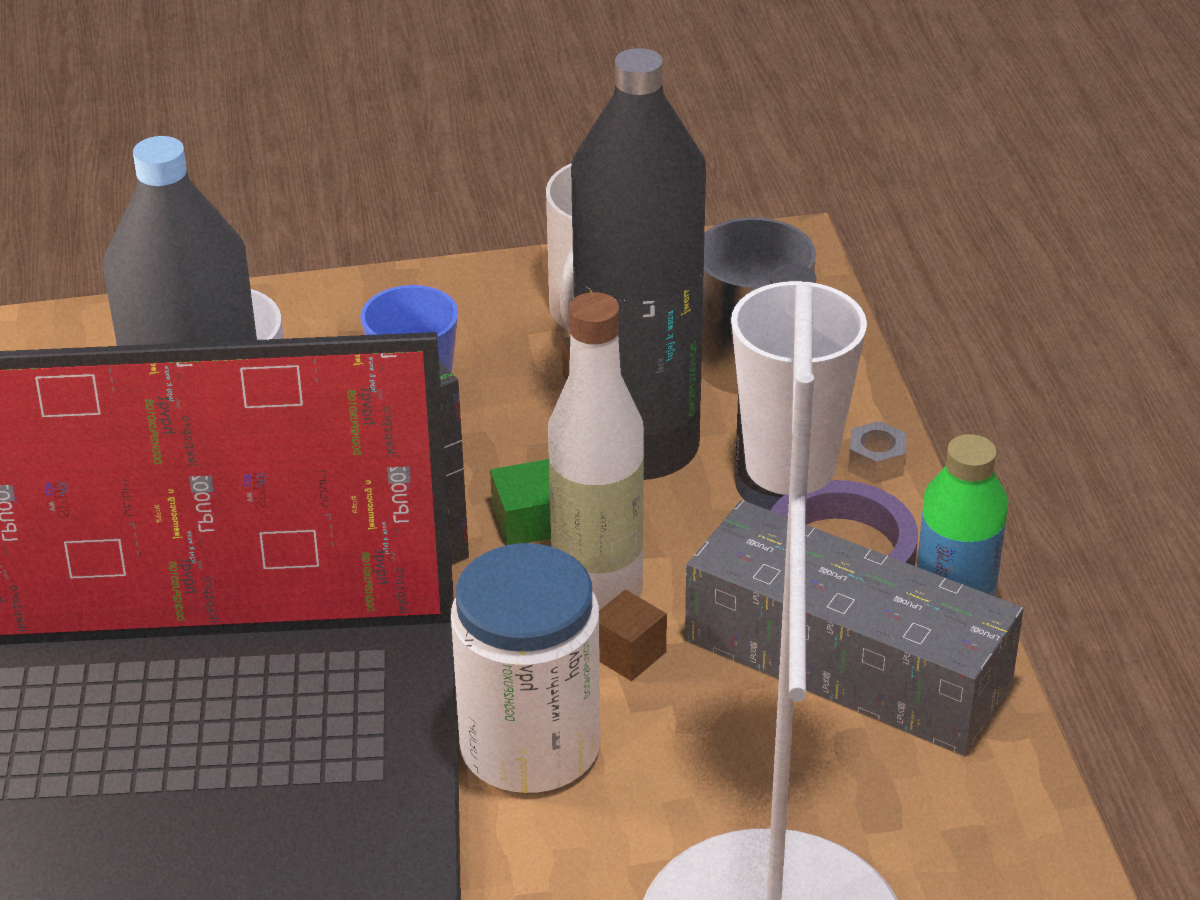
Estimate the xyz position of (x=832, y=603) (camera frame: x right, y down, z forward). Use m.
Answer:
(0.144, 0.095, 1.475)

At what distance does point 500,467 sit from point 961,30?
2.190 m

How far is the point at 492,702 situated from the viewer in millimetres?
1398

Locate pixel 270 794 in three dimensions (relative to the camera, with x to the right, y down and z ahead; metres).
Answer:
(-0.198, 0.207, 1.435)

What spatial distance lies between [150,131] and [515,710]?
221.0 centimetres

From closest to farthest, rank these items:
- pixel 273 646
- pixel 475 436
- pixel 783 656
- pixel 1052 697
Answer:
pixel 783 656 < pixel 273 646 < pixel 475 436 < pixel 1052 697

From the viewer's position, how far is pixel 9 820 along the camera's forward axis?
4.661 ft

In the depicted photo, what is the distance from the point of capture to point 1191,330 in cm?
305.3

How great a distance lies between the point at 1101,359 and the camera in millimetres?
3008

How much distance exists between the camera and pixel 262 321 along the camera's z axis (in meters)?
1.702

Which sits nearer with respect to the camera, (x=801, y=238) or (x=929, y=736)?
(x=929, y=736)

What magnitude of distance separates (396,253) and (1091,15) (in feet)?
3.923

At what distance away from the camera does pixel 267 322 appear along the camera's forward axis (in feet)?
5.571

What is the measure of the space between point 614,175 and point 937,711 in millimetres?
393

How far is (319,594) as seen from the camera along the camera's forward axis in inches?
60.09

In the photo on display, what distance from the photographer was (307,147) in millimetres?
3399

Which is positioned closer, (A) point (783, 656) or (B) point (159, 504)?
(A) point (783, 656)
